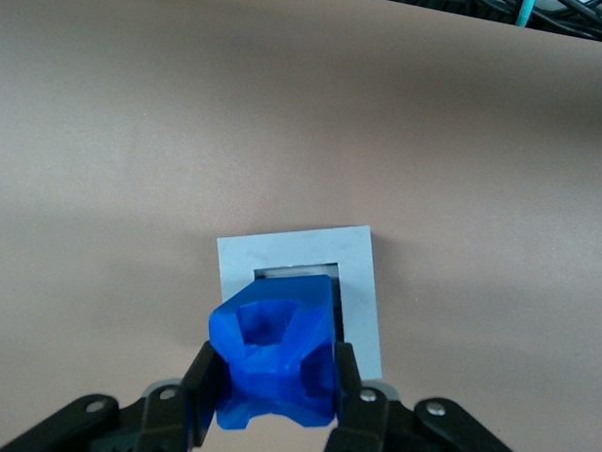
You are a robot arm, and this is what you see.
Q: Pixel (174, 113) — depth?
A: 30.5 cm.
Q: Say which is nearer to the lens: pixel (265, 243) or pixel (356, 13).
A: Pixel (265, 243).
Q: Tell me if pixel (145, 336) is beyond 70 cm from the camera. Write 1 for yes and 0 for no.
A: 0
